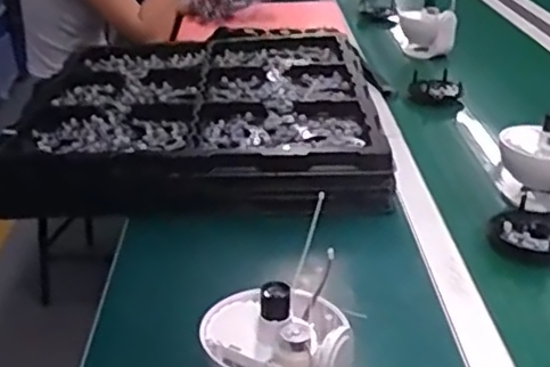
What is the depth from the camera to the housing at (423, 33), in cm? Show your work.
Edges: (399, 24), (457, 24)
True span across the view ≈ 12.2 cm
Span in pixels = 457 - 399 = 58 px
Focal length ≈ 710 px
Distance from the camera = focal length · true span / span in pixels = 710 · 12.2 / 58 = 149.3 cm
